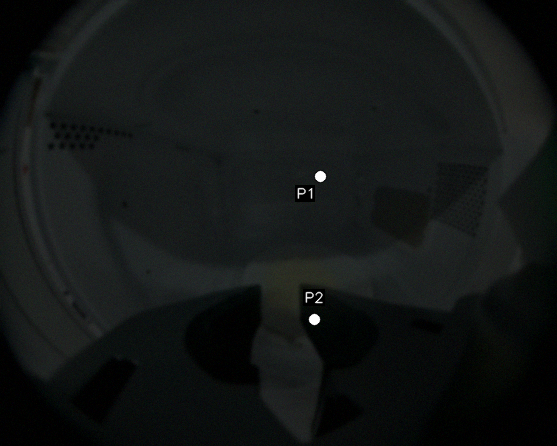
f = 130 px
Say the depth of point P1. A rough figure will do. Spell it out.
Three hundred four millimetres.
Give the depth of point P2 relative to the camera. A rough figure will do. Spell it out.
Seventy-six millimetres.
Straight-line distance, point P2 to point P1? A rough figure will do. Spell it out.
Two hundred ninety-nine millimetres.
